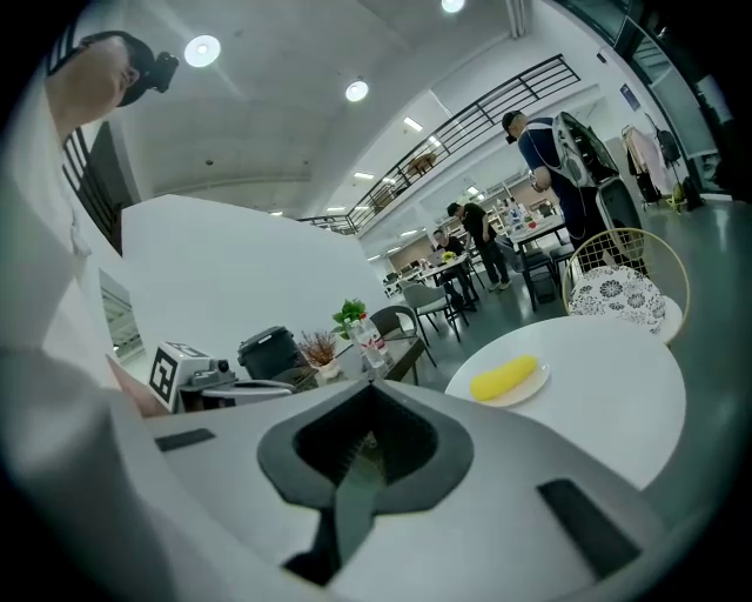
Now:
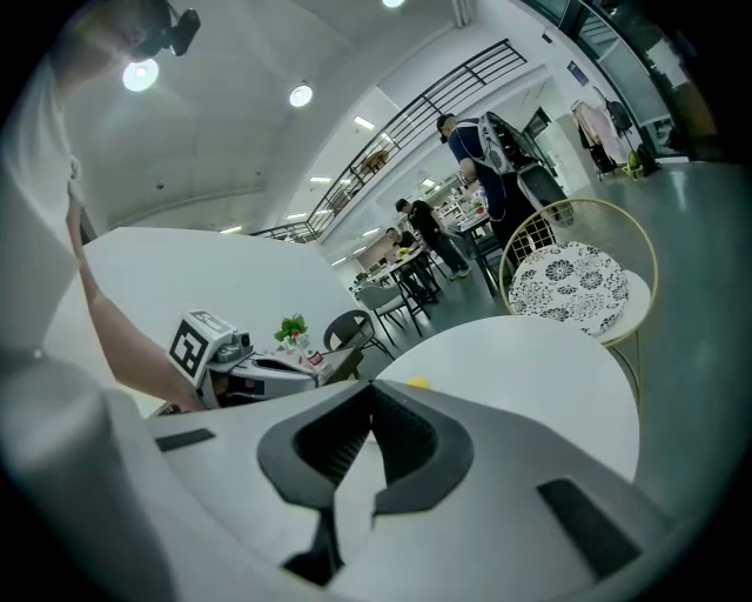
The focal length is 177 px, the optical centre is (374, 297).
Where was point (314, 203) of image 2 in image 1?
[356, 198]
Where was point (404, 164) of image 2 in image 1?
[452, 169]
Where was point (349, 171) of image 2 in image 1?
[396, 170]
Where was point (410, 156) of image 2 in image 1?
[459, 163]
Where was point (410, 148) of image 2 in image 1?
[459, 155]
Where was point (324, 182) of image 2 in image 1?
[367, 179]
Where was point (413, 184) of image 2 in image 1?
[457, 190]
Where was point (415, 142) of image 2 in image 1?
[464, 150]
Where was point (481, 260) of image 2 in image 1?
[527, 274]
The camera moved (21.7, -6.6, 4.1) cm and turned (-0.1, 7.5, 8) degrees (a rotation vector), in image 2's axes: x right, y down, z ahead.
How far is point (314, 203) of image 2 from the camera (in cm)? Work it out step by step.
In image 1: (356, 198)
Lens distortion: too large to triangulate
Estimated depth: about 525.5 cm
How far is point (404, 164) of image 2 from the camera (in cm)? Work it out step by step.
In image 1: (452, 169)
Lens distortion: too large to triangulate
Estimated depth: about 346.2 cm
